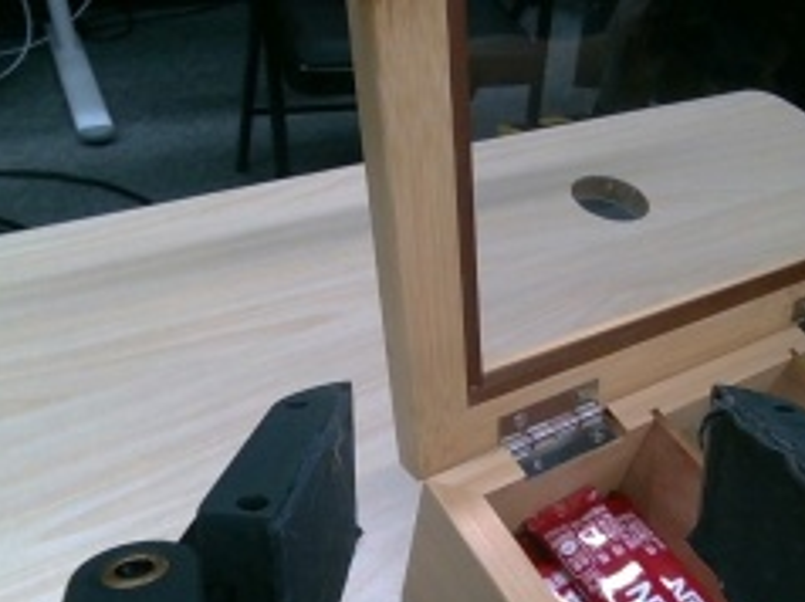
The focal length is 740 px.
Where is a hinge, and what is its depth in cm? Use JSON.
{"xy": [563, 427], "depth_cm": 22.5}
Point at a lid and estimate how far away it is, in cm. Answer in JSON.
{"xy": [607, 245], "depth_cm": 22.2}
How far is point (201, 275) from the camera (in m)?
0.353
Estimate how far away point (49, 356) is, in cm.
30.6
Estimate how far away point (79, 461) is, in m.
0.275
